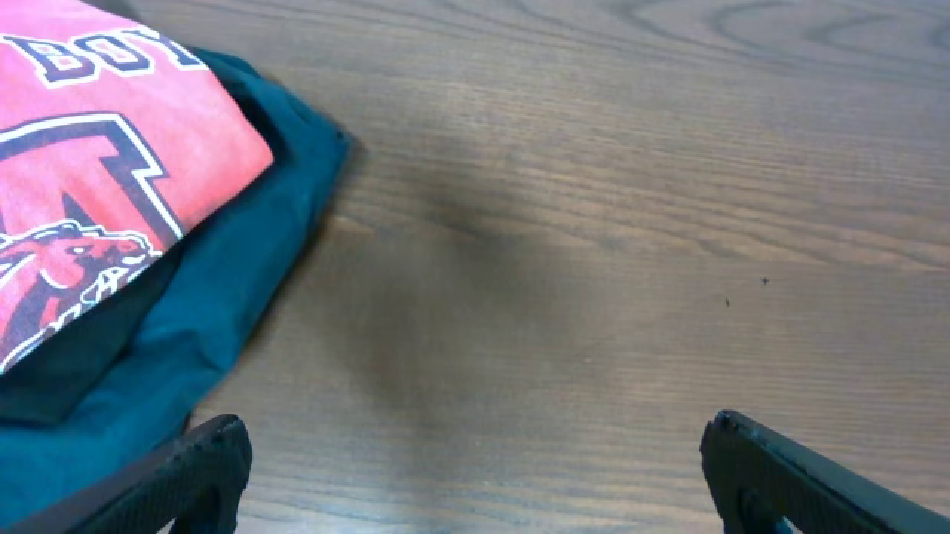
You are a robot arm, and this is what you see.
Query: As viewed from the wrist camera, by how much is the red T-shirt near x=134, y=149 above or below the gripper's line?
(a) 0.030 m down
(b) 0.030 m up
Result: b
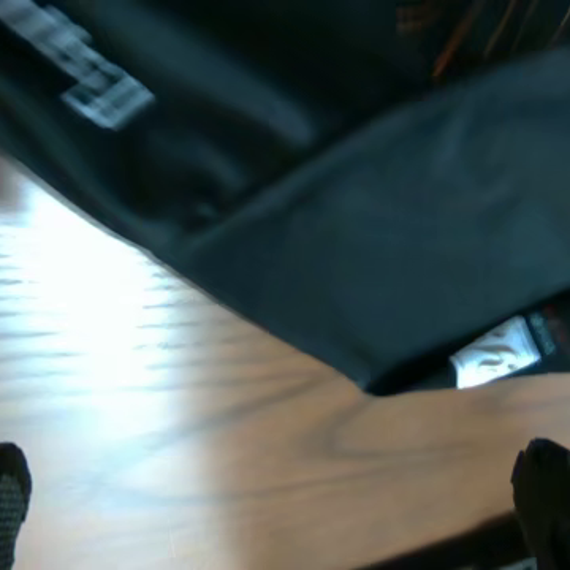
Query: As viewed from the wrist camera, by how much is the dark fabric near x=390, y=211 above or below the gripper's line?
(a) 0.024 m down
(b) 0.024 m up
Result: b
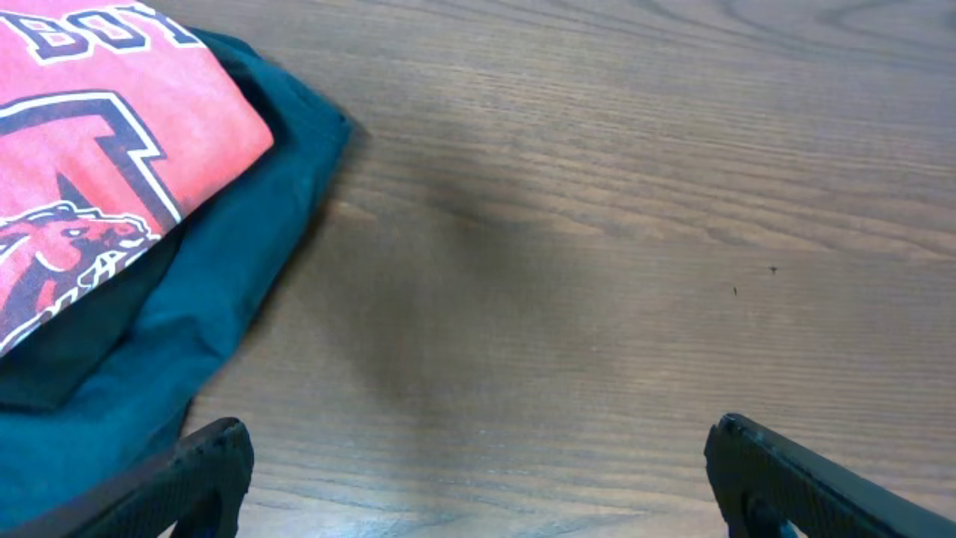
Query: As viewed from the wrist camera, by how much is the navy cloth near x=67, y=447 above or below the gripper's line?
(a) 0.088 m down
(b) 0.088 m up
Result: a
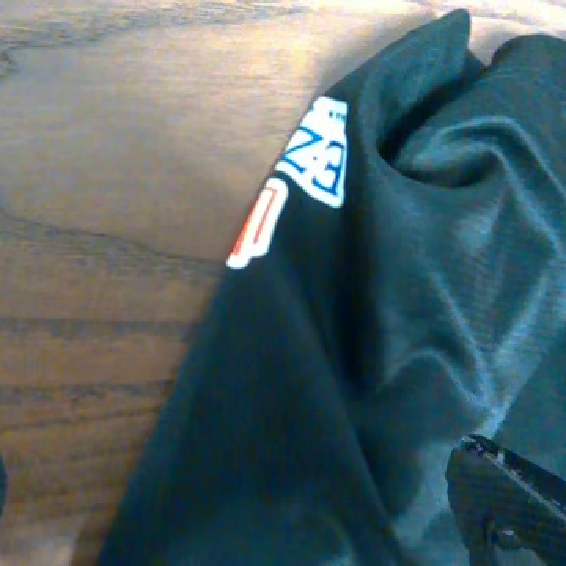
Query: As viewed from the wrist camera, by how much is the dark fabric near x=485, y=304 above or below the gripper's line?
Result: 0.006 m up
